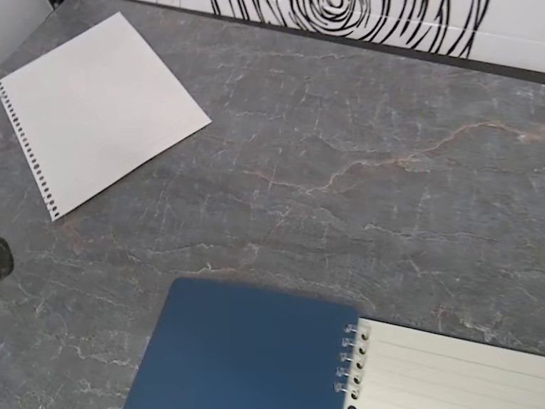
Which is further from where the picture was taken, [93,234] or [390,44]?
[390,44]

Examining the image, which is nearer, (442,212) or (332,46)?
(442,212)

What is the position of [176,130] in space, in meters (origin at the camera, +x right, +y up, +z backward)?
(-0.097, 0.067, -0.474)

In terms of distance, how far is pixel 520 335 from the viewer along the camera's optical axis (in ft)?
1.038

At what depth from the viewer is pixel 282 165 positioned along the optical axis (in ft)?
1.403

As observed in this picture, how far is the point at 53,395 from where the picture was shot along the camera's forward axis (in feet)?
1.124

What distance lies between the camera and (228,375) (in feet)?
1.084

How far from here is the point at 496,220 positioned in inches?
14.36

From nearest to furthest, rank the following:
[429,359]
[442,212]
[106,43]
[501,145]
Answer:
[429,359], [442,212], [501,145], [106,43]

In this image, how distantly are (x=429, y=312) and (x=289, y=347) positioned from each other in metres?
0.100

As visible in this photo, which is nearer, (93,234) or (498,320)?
(498,320)

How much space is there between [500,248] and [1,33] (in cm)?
67.3

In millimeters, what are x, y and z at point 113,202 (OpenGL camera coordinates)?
(-150, 1, -439)

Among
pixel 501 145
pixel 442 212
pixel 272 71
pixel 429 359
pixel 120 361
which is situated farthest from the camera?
pixel 272 71

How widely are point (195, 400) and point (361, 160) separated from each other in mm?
226

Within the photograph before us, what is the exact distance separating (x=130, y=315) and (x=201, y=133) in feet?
0.595

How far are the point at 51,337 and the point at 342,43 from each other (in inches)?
14.93

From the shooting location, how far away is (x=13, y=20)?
668 mm

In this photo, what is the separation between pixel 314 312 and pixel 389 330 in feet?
0.171

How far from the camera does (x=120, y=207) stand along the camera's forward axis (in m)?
0.434

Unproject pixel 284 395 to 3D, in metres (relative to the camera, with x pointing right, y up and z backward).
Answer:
(0.007, -0.120, -0.316)

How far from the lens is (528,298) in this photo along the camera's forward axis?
12.95 inches

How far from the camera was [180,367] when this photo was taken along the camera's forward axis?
1.110ft
